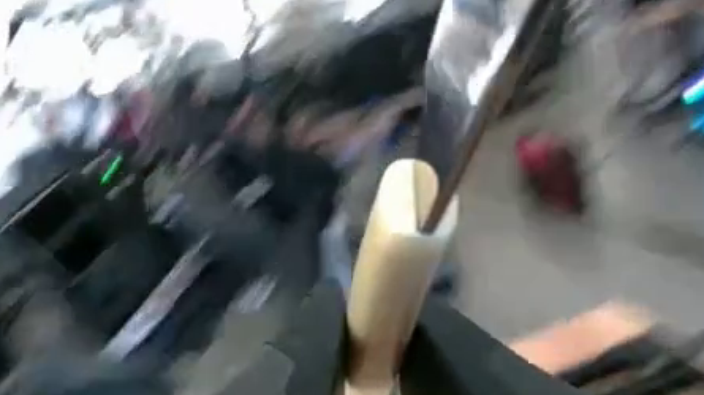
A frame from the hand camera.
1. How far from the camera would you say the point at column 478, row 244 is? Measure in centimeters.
299.7 centimeters
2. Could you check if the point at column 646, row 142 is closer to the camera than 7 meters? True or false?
true
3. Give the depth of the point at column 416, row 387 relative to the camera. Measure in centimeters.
8.5 centimeters
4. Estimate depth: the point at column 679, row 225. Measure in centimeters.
240.3 centimeters
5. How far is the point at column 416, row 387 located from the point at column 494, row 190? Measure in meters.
3.854 meters
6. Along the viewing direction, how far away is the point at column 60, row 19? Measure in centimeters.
325.6 centimeters
